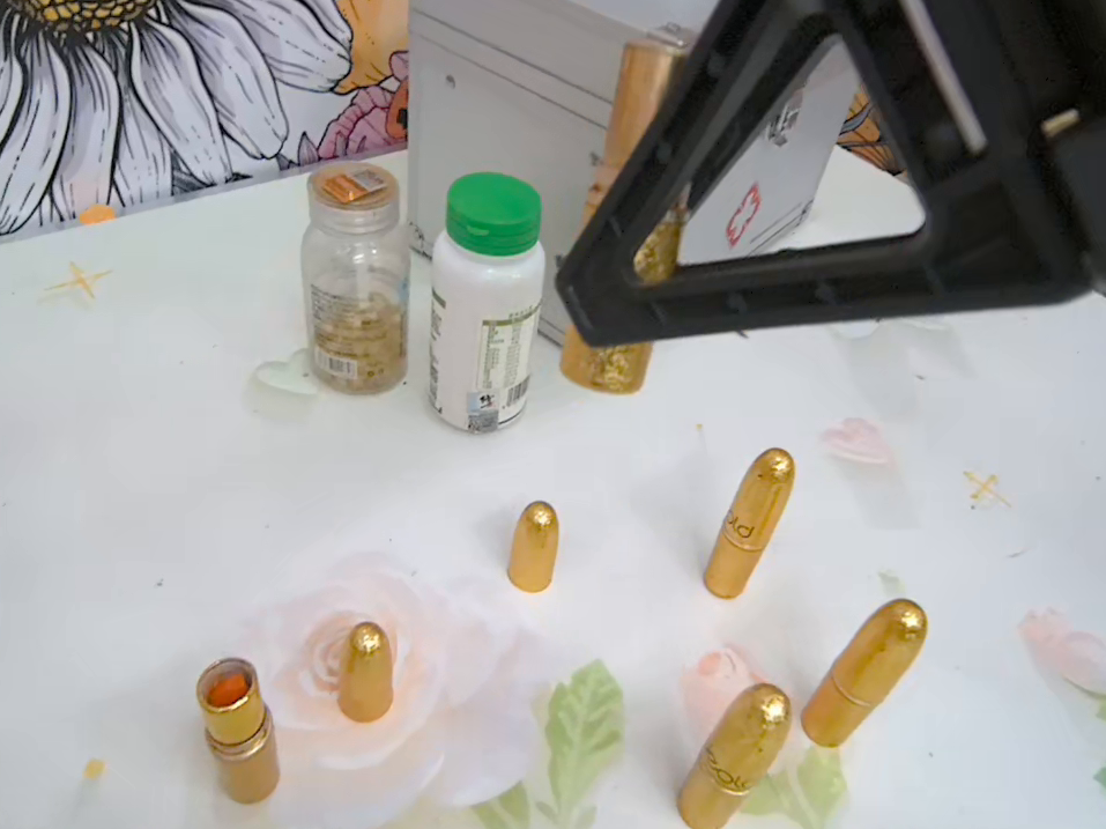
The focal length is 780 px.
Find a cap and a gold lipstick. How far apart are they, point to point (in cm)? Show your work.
Cap: pixel (490, 200), depth ≈ 32.6 cm
Gold lipstick: pixel (875, 658), depth ≈ 26.2 cm
Offset across the image ≈ 21.1 cm
Depth offset = 32.6 − 26.2 = 6.4 cm
Distance = √(offset across the image² + depth offset²) = √(21.1² + 6.4²) = 22.0 cm
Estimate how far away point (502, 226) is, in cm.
31.9
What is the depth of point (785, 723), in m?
0.226
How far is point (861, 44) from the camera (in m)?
0.108
